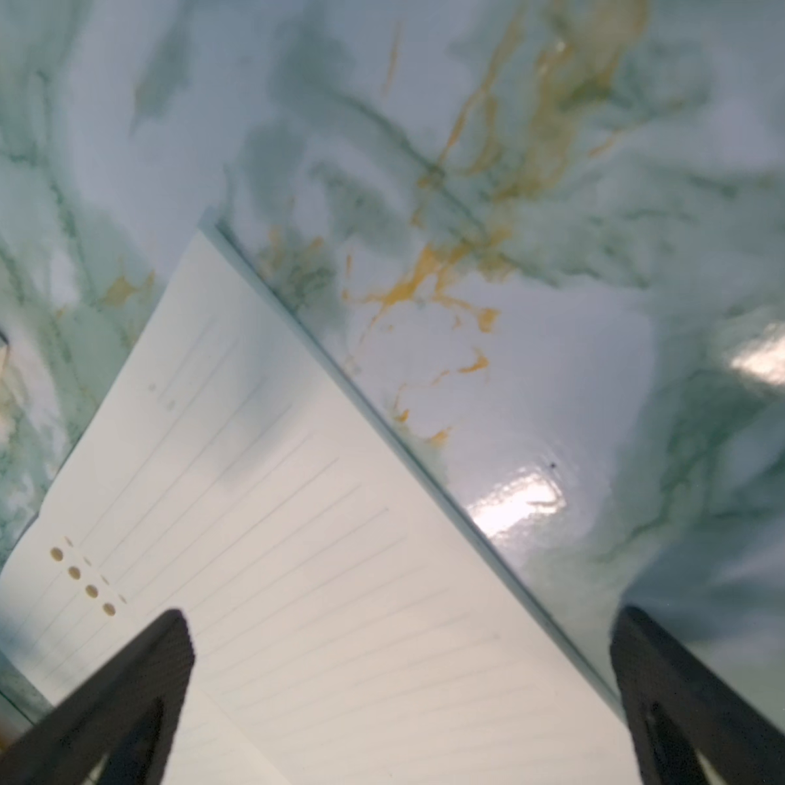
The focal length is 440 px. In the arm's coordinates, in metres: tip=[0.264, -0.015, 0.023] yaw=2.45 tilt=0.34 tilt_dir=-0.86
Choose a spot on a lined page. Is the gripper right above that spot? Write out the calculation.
Lined page: at (237, 502)
Where the gripper would land: (408, 575)
Offset right in the image ≈ -0.050 m
Offset up in the image ≈ 0.008 m
Image right, in the arm's axes = (cos(yaw), sin(yaw)) = (cos(2.45), sin(2.45)) = (-0.770, 0.638)
Image up, in the arm's axes = (-sin(yaw), cos(yaw)) = (-0.638, -0.770)
Move = offset right · image right + offset up · image up = -0.050 · (-0.770, 0.638) + 0.008 · (-0.638, -0.770) = (0.033, -0.038) m
Target = tip + move = (0.264, -0.015) + (0.033, -0.038) = (0.297, -0.053) m
Length of the move = √(0.033² + (-0.038)²) = 0.050 m
Lined up (within 0.02 m)? 0.050 ≥ 0.02, so no
